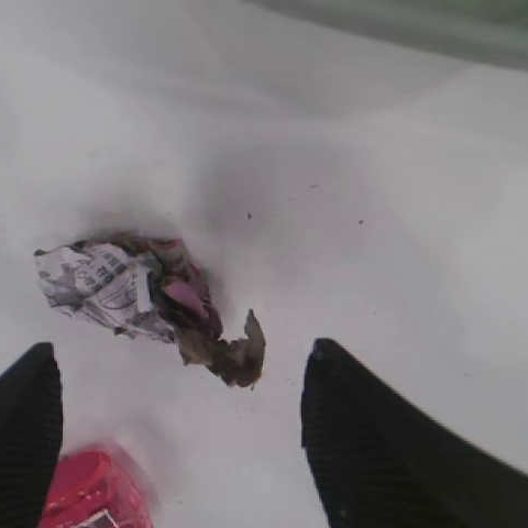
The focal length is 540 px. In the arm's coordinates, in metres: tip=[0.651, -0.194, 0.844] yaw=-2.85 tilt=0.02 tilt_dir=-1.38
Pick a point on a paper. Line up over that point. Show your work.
Paper: pixel (166, 285)
Spot straight below the gripper: (177, 296)
Gap right in the image ≈ -0.002 m
Gap up in the image ≈ 0.003 m
Image right, in the arm's axes = (cos(yaw), sin(yaw)) = (cos(-2.85), sin(-2.85)) = (-0.958, -0.287)
Image up, in the arm's axes = (-sin(yaw), cos(yaw)) = (0.287, -0.958)
Move = gap right × image right + gap up × image up = -0.002 × (-0.958, -0.287) + 0.003 × (0.287, -0.958) = (0.003, -0.002) m
Target = tip + move = (0.651, -0.194) + (0.003, -0.002) = (0.654, -0.196) m
Length of the move = √(0.003² + (-0.002)²) = 0.004 m
Already lined up (within 0.02 m)? 0.004 < 0.02, so yes
